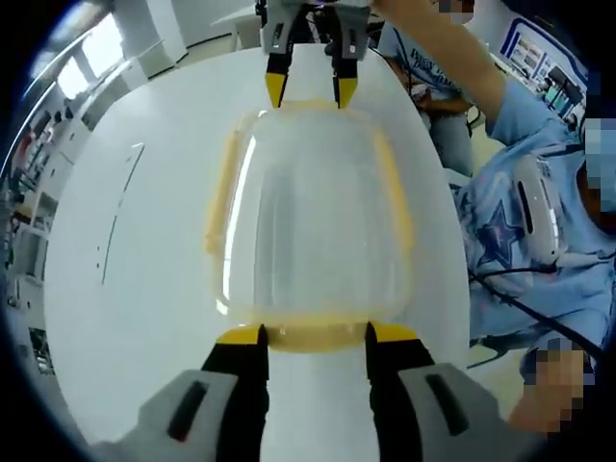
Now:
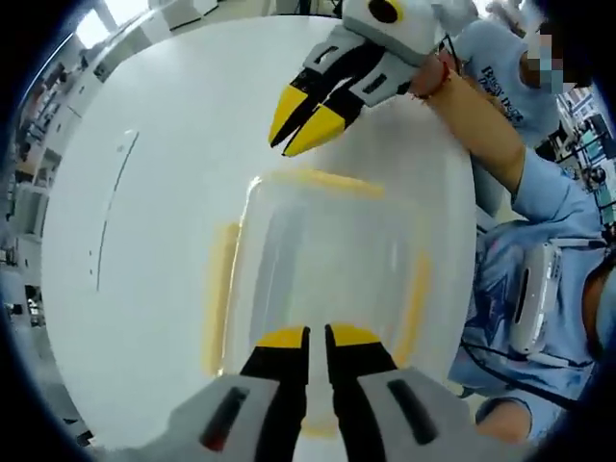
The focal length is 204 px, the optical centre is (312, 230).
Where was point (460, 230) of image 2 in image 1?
[424, 161]
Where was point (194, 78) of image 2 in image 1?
[189, 101]
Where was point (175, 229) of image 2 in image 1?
[184, 199]
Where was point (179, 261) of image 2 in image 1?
[187, 222]
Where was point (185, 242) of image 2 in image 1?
[193, 206]
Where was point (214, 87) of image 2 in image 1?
[206, 103]
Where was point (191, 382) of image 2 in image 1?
[194, 350]
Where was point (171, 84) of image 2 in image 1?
[169, 108]
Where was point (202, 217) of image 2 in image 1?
[208, 184]
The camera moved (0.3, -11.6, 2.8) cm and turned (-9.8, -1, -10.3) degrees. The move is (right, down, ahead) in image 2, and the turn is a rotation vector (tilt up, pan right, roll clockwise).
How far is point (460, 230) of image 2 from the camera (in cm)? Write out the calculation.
Match in image 1: (424, 161)
Lens distortion: too large to triangulate
Depth ≈ 21.6 cm
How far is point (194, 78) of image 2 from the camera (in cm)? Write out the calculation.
Match in image 1: (189, 101)
Lens distortion: too large to triangulate
Depth ≈ 25.9 cm
